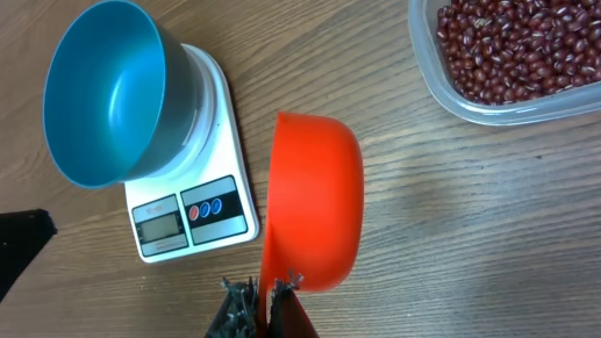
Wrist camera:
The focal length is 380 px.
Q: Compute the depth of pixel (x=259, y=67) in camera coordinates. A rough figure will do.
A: Looks like 368 millimeters.
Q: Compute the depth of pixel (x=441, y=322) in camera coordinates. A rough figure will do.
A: Looks like 285 millimeters.
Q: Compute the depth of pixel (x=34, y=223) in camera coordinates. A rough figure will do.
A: Looks like 211 millimeters.
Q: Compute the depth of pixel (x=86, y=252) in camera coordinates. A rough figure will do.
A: Looks like 462 millimeters.
